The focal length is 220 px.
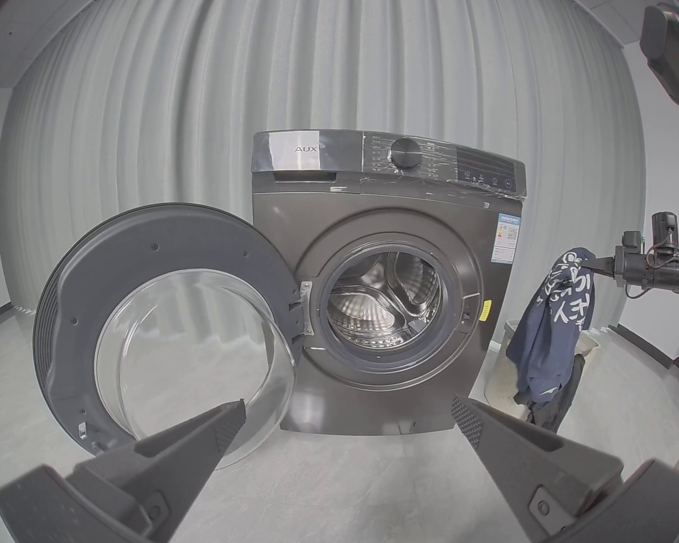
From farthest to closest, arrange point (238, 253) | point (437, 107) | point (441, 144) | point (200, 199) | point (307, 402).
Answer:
point (200, 199), point (437, 107), point (307, 402), point (441, 144), point (238, 253)

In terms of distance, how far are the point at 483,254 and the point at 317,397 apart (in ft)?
1.842

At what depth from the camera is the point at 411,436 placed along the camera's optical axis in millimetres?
603

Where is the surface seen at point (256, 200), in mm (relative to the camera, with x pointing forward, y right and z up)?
(426, -166, 145)

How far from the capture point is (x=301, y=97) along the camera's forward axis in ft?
2.638

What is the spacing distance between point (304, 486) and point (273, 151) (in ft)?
2.703

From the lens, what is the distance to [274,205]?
0.428 meters

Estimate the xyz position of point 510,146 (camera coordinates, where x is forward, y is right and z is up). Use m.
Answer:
(0.832, 0.825, 0.629)

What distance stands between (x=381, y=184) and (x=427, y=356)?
42.4cm

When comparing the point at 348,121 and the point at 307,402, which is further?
the point at 348,121

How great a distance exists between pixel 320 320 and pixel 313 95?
93.2 cm

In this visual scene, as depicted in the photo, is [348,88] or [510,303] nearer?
[348,88]

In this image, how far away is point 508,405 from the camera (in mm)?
581

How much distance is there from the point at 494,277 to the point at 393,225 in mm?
275

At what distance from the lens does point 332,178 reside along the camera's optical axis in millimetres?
409

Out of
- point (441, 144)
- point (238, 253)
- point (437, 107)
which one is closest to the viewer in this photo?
point (238, 253)

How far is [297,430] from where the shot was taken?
605mm

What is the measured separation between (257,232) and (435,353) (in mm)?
494

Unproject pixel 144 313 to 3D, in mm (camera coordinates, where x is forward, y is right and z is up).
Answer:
(210, -235, -45)

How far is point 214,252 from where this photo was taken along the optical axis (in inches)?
11.19

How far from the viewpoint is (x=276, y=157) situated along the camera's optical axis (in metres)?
0.395

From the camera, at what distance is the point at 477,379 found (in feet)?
2.797

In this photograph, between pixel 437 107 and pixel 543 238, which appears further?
pixel 543 238
